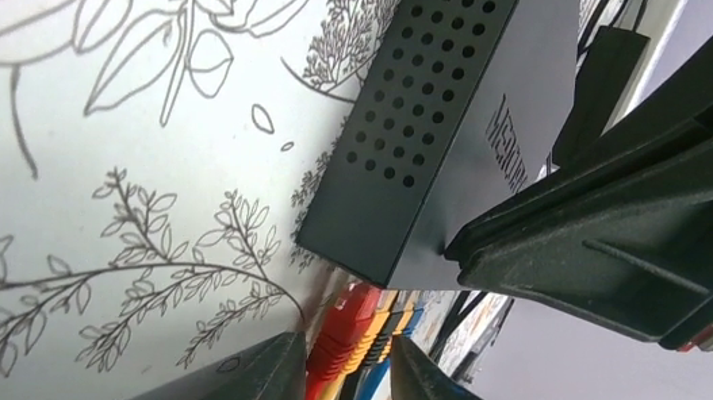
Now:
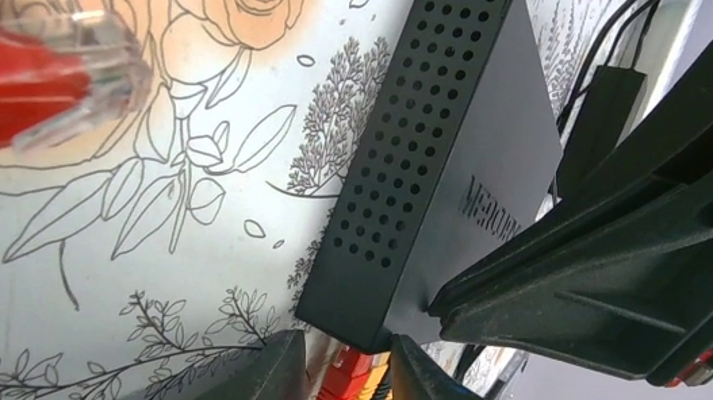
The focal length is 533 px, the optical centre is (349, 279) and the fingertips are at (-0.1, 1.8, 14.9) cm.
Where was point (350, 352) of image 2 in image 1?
[353, 294]
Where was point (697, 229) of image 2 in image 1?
out of view
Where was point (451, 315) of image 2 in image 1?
[473, 257]
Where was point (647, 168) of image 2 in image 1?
[689, 112]
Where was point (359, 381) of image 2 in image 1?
[361, 327]
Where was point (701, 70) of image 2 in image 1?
out of view
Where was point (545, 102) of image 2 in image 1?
[573, 31]
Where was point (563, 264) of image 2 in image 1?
[598, 208]
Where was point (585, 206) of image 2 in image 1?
[622, 148]
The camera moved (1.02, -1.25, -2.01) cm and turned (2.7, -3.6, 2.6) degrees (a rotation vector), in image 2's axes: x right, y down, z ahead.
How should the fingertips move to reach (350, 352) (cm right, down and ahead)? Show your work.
Match in image 1: (353, 294)
Lens distortion: small
Without the rotation = (353, 294) rotated by (-2.7, 3.6, -2.6) degrees = (388, 318)
Parallax in x = 388 - 350 = 38 px
Pixels from centre = 388 - 349 = 39 px
Depth = (focal length * move right - pixels from centre * move ahead) / parallax = (533 * 1.02 - 39 * (-2.01)) / 38 = (543.66 - (-78.39)) / 38 = 622.05 / 38 = 16.4 cm
Right of the camera = (x - centre x) * depth / focal length = (350 - 349) * 16.4 / 533 = 0.0 cm
Down from the camera = (y - centre y) * depth / focal length = (352 - 279) * 16.4 / 533 = 2.2 cm
From the fingertips = (right, down, depth) - fingertips = (0.0, 2.2, 16.4) - (-0.1, 1.8, 14.9) = (0.1, 0.4, 1.5) cm
Would closing now pinch that exact spot? maybe
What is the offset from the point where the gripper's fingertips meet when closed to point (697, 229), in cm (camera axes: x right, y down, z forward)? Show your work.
Match in image 1: out of view, so can't triangulate
Depth: about 14.3 cm
Right of the camera: about 9.5 cm
Down from the camera: about -1.4 cm
From the fingertips = (right, down, depth) - fingertips = (9.5, -1.4, 14.3) - (-0.1, 1.8, 14.9) = (9.6, -3.2, -0.6) cm
Would closing now pinch that exact spot? no
